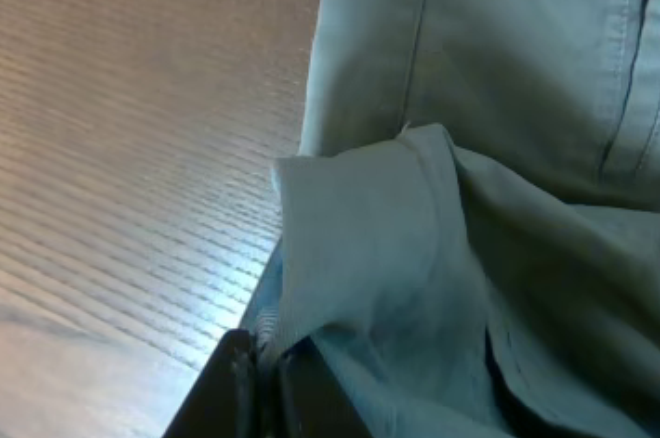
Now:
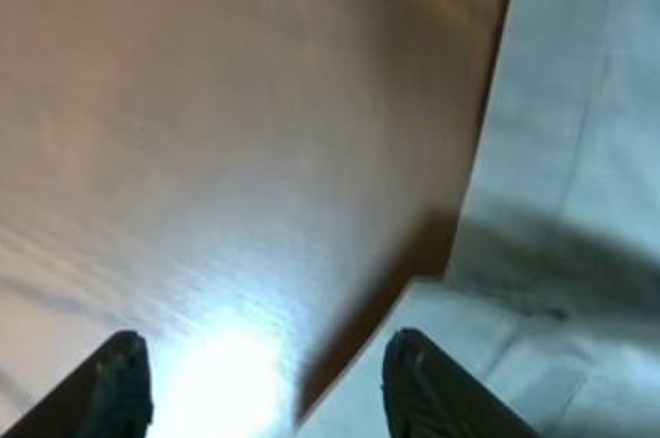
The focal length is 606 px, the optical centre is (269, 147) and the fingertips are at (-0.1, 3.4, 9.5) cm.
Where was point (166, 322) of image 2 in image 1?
[111, 324]
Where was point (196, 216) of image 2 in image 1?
[129, 209]
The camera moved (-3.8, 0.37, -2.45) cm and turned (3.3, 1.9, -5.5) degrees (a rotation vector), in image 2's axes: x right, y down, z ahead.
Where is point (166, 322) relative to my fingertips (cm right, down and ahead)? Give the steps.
Same point in image 1: (111, 324)
Lens distortion: small
With the camera's turn undone = (111, 324) rotated by (-3.3, -1.9, 5.5) degrees = (68, 347)
Shift in x = 68 - 166 = -98 px
Pixels from centre = 68 - 269 = -201 px
Depth = (focal length × move right - pixels from centre × move ahead) / shift = (606 × (-3.8) - (-201) × (-2.45)) / (-98) = (-2302.8 - 492.45) / (-98) = -2795.25 / (-98) = 28.5 cm
Right of the camera = (x - centre x) × depth / focal length = (166 - 269) × 28.5 / 606 = -4.8 cm
Down from the camera = (y - centre y) × depth / focal length = (322 - 147) × 28.5 / 606 = 8.2 cm
Offset = (right, down, depth) - fingertips = (-4.8, 8.2, 28.5) - (-0.1, 3.4, 9.5) = (-4.7, 4.8, 19.0) cm
Between the fingers? no
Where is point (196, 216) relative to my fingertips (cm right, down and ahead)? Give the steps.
Same point in image 1: (129, 209)
Lens distortion: small
With the camera's turn undone = (129, 209) rotated by (-3.3, -1.9, 5.5) degrees = (100, 230)
Shift in x = 100 - 196 = -96 px
Pixels from centre = 100 - 269 = -169 px
Depth = (focal length × move right - pixels from centre × move ahead) / shift = (606 × (-3.8) - (-169) × (-2.45)) / (-96) = (-2302.8 - 414.05) / (-96) = -2716.85 / (-96) = 28.3 cm
Right of the camera = (x - centre x) × depth / focal length = (196 - 269) × 28.3 / 606 = -3.4 cm
Down from the camera = (y - centre y) × depth / focal length = (216 - 147) × 28.3 / 606 = 3.2 cm
Offset = (right, down, depth) - fingertips = (-3.4, 3.2, 28.3) - (-0.1, 3.4, 9.5) = (-3.3, -0.2, 18.8) cm
Between the fingers? no
